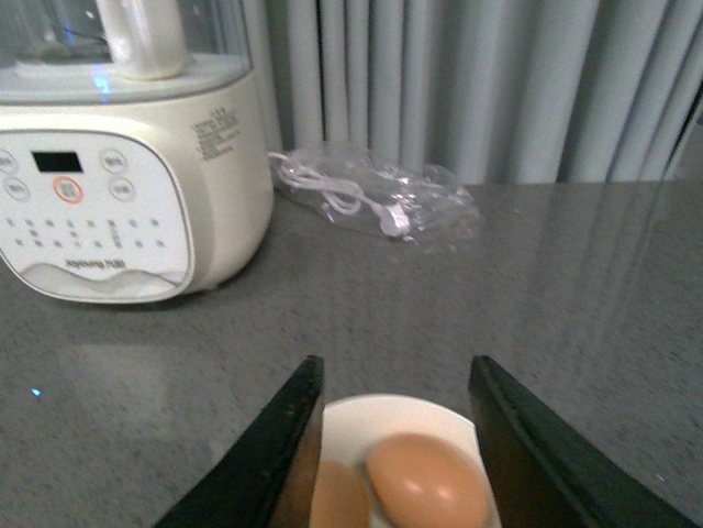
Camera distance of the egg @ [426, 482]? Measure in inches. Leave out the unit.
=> 7.3
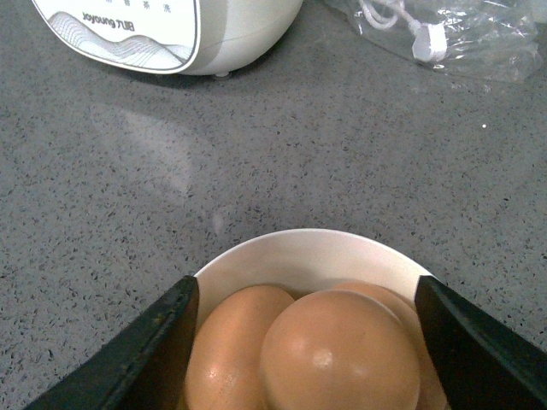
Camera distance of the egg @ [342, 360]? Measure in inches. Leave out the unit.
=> 3.0
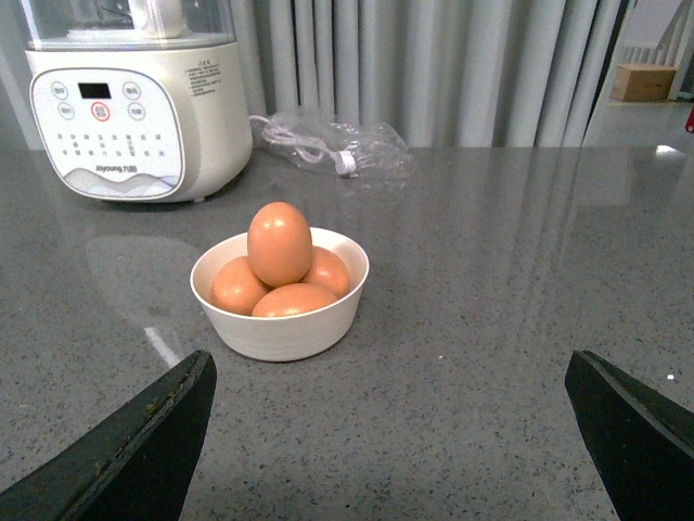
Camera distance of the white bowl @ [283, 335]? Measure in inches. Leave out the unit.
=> 9.9
